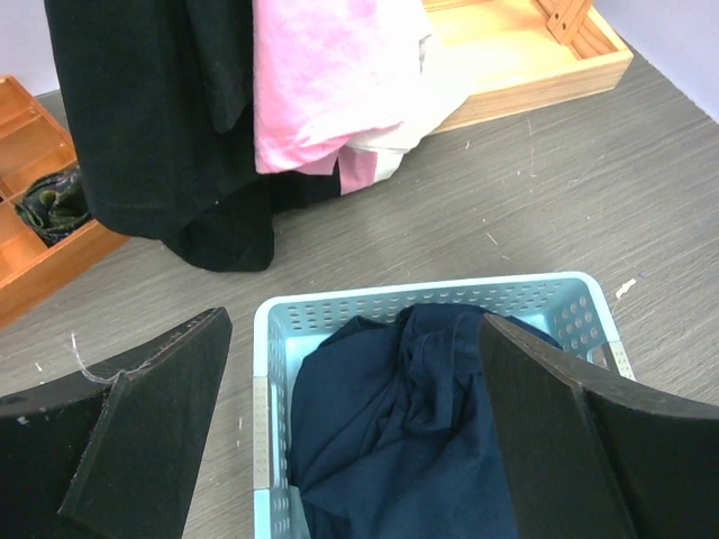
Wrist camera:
estimated depth of the spot at (464, 520) = 10.6 inches
the spot at (212, 365) distance from lens = 5.2 inches
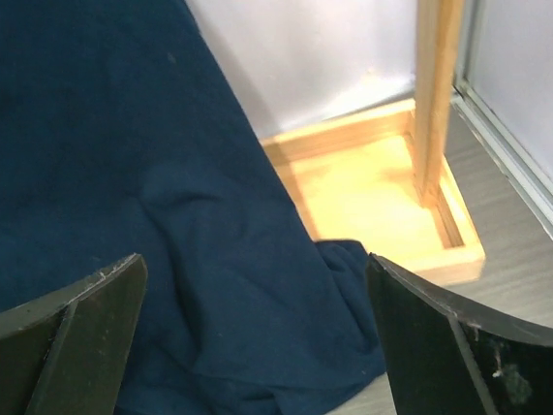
estimated depth of the spot at (112, 32) = 12.6 inches
the spot at (502, 254) distance from lens = 16.5 inches
